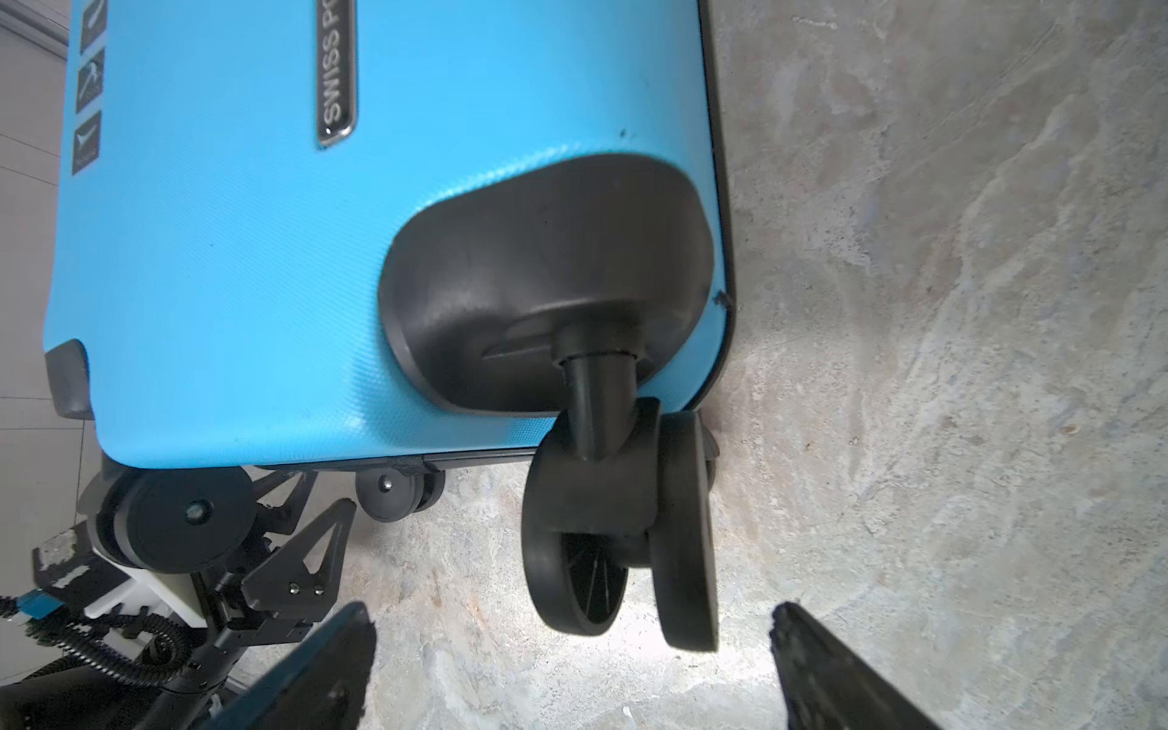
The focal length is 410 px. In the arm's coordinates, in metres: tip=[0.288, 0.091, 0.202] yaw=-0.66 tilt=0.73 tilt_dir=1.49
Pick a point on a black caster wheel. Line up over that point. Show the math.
Black caster wheel: at (679, 533)
Where the gripper would land: (580, 606)
Offset right in the picture ≈ 0.026 m
Offset up in the picture ≈ 0.020 m
Picture right, in the arm's axes = (cos(yaw), sin(yaw)) = (cos(-0.66), sin(-0.66)) = (0.790, -0.613)
Picture up, in the arm's axes = (-sin(yaw), cos(yaw)) = (0.613, 0.790)
Move = offset right × picture right + offset up × picture up = 0.026 × (0.790, -0.613) + 0.020 × (0.613, 0.790) = (0.033, 0.000) m
Goal = tip + move = (0.288, 0.091) + (0.033, 0.000) = (0.321, 0.091) m
Length of the move = √(0.033² + 0.000²) = 0.033 m
Lined up before moving (within 0.02 m)? 0.033 ≥ 0.02, so no
